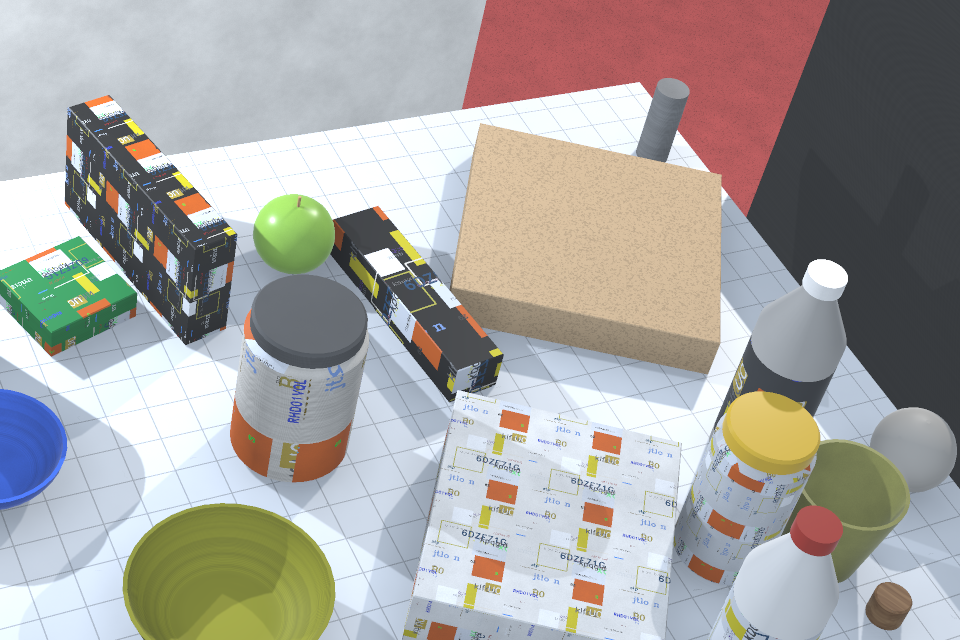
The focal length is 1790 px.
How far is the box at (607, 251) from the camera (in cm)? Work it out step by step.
Actual size ≈ 22.3 cm
Endpoints: (461, 221), (720, 275)
Apparent size = √((720 − 461)² + (275 − 221)²) = 265 px
Depth = focal length × actual size / apparent size = 1790 × 22.3 / 265 = 150.6 cm
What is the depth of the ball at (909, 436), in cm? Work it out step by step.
Actual size ≈ 6.4 cm
Endpoints: (889, 414), (946, 477)
Apparent size = √((946 − 889)² + (477 − 414)²) = 85 px
Depth = focal length × actual size / apparent size = 1790 × 6.4 / 85 = 134.8 cm
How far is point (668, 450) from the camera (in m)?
1.320
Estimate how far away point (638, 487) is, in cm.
128.9
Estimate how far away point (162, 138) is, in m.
1.958
